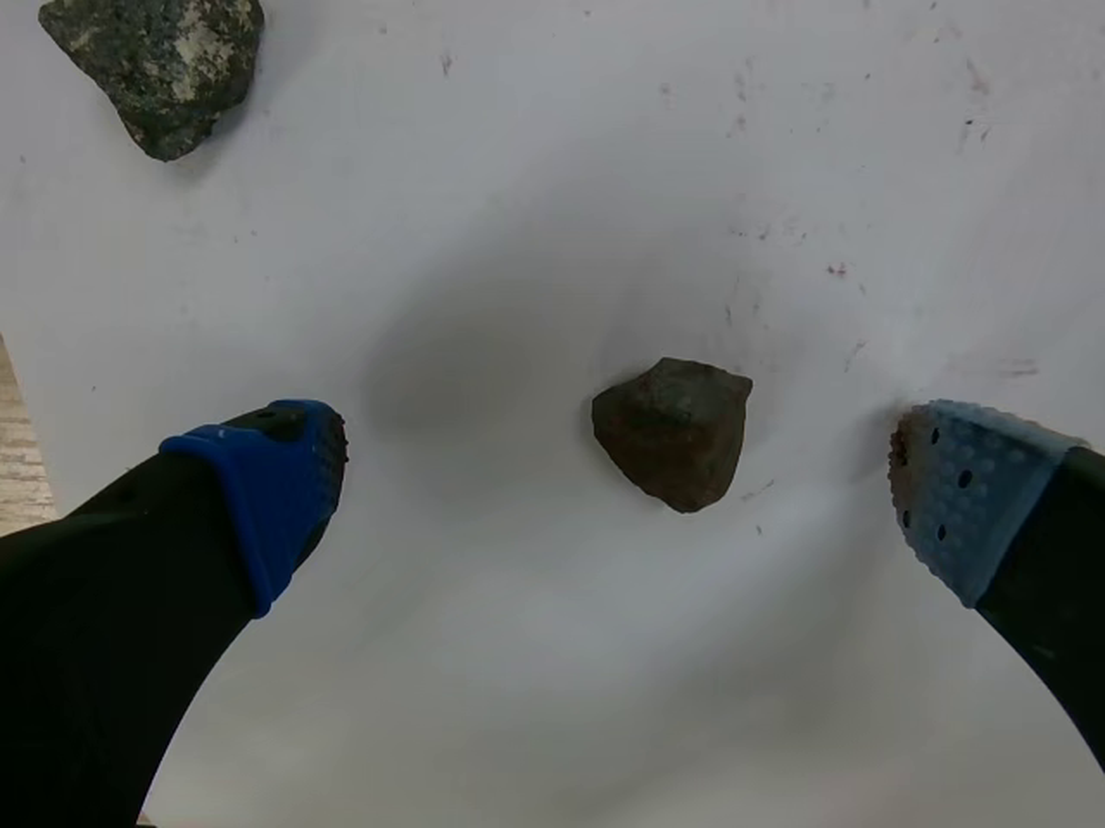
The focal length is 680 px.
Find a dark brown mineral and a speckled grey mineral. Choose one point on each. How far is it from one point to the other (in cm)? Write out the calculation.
Dark brown mineral: pixel (674, 433), depth: about 10.0 cm
Speckled grey mineral: pixel (157, 59), depth: about 8.5 cm
Gap in the image plane: about 8.3 cm
Depth gap = 10.0 - 8.5 = 1.5 cm
Straight-line distance = sqrt(gap in the image plane^2 + depth gap^2) = sqrt(8.3^2 + 1.5^2) = 8.4 cm
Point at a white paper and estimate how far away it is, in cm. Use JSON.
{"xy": [520, 692], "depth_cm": 14.9}
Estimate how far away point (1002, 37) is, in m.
0.093
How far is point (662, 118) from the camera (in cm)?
10.0
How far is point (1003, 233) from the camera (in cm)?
10.4
